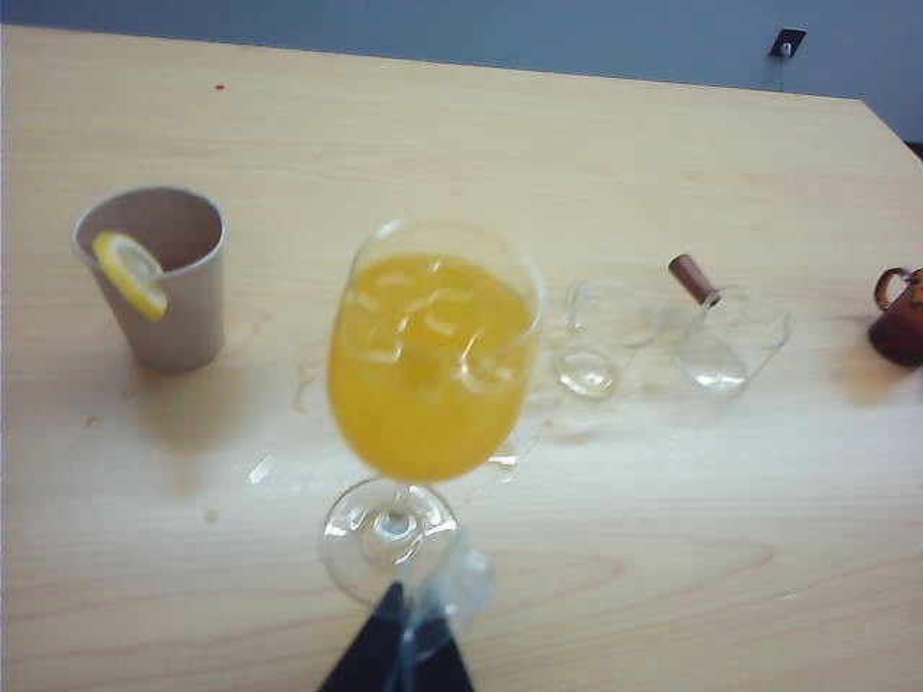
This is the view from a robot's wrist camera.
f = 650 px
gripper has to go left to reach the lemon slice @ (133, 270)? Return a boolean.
True
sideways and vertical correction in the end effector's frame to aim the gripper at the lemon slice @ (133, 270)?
15.5 centimeters to the left / 4.0 centimeters down.
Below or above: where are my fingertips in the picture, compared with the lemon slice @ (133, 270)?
Below.
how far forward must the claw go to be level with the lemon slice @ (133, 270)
22.6 centimeters.
